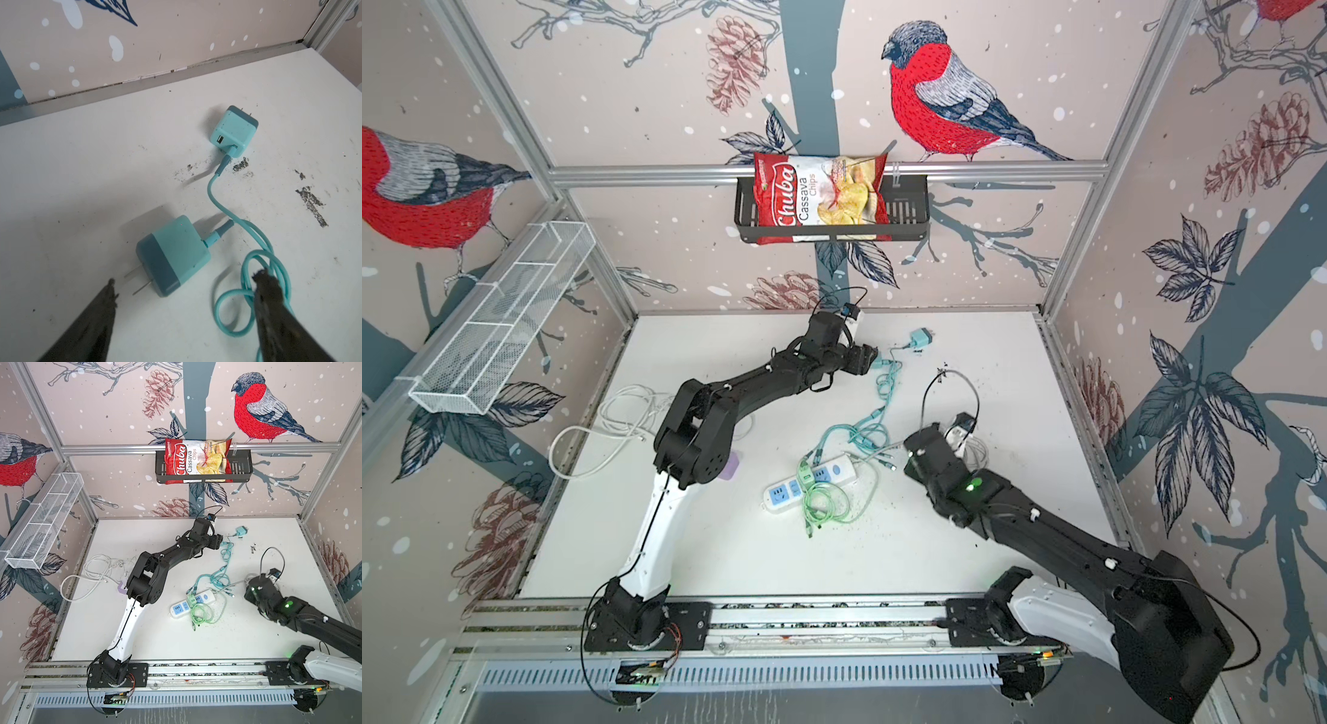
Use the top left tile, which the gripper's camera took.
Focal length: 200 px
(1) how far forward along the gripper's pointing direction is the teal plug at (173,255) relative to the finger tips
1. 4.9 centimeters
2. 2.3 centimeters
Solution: 1.
